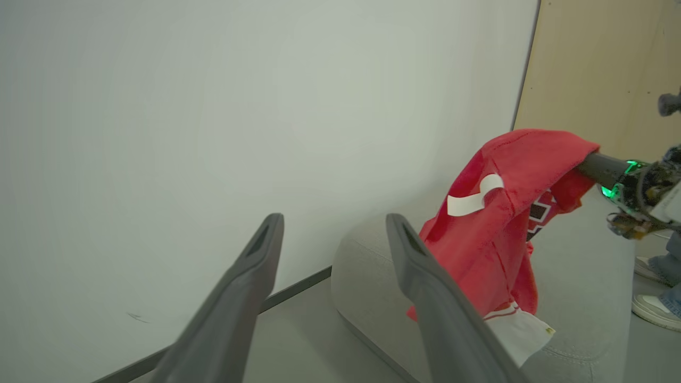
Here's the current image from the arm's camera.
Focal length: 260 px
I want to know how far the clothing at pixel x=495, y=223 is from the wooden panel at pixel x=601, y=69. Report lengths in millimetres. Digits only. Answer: 2188
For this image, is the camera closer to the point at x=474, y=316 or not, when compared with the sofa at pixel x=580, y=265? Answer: Yes
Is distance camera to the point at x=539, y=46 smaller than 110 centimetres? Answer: No
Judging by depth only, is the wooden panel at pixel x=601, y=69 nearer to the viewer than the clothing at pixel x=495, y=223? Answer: No
